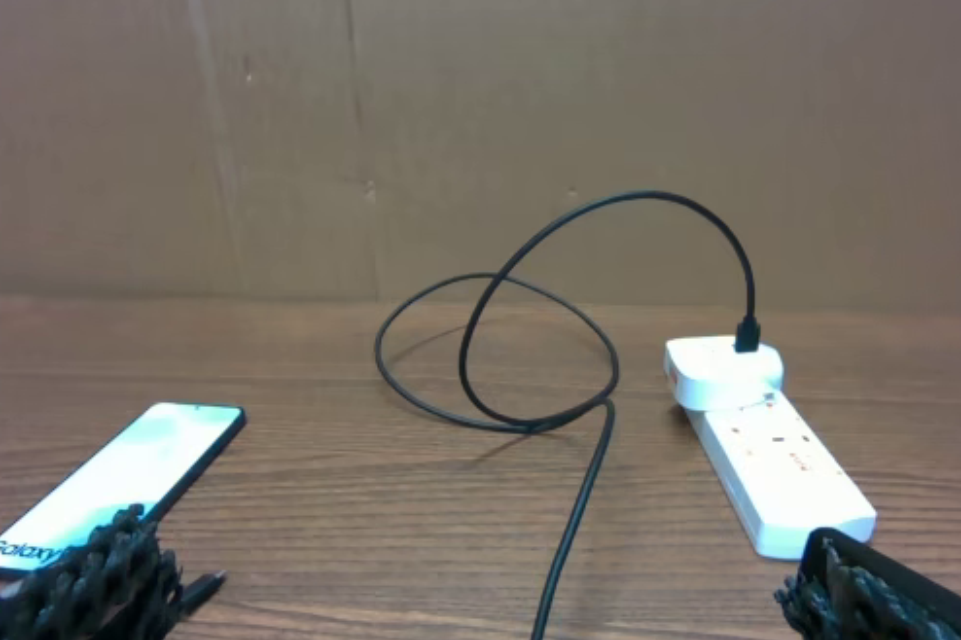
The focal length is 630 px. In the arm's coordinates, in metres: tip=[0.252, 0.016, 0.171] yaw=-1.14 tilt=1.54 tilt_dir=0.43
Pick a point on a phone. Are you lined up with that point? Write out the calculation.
Phone: at (142, 467)
Where the gripper would land, going straight down: below the picture
Offset right in the picture ~ -0.225 m
Offset up in the picture ~ 0.242 m
Picture right, in the arm's axes = (cos(yaw), sin(yaw)) = (cos(-1.14), sin(-1.14)) = (0.418, -0.909)
Picture up, in the arm's axes = (-sin(yaw), cos(yaw)) = (0.909, 0.418)
Move = offset right * picture right + offset up * picture up = -0.225 * (0.418, -0.909) + 0.242 * (0.909, 0.418) = (0.126, 0.306) m
Goal = tip + move = (0.252, 0.016) + (0.126, 0.306) = (0.378, 0.322) m
Distance to move = sqrt(0.126**2 + 0.306**2) = 0.331 m
Lined up (within 0.02 m)? 0.331 >= 0.02, so no
